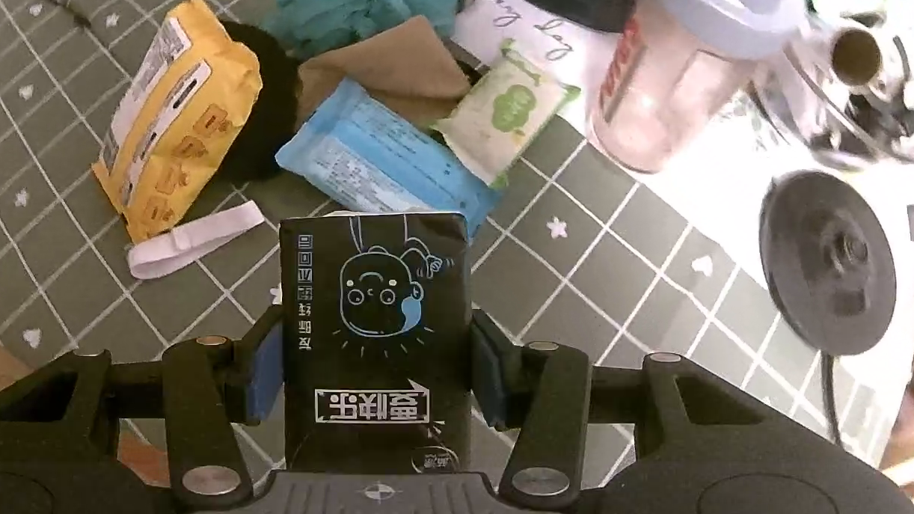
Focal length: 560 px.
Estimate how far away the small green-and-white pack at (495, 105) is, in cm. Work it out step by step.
True size ≈ 5.1 cm
Edge pixels: (473, 86), (534, 138)
Size in the image = sqrt((534 - 473)^2 + (138 - 86)^2) = 80 px
Depth = focal length * true size / size in the image = 560 * 5.1 / 80 = 35.7 cm
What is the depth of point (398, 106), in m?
0.355
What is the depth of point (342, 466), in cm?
11.7
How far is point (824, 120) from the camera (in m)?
0.294
